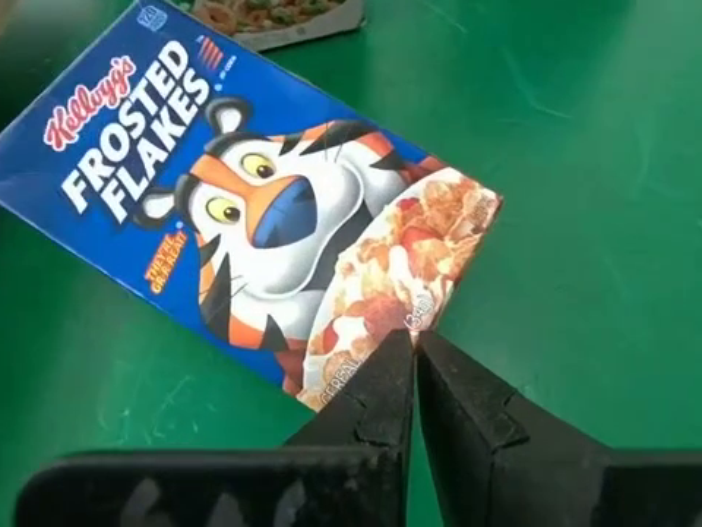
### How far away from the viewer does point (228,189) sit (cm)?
11.7 centimeters

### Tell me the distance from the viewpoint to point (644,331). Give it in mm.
145 millimeters

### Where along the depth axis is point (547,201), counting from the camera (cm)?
16.5 centimeters

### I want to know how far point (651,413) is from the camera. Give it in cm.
13.6 centimeters

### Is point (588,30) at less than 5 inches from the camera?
no

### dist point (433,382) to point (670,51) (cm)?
18.8 centimeters

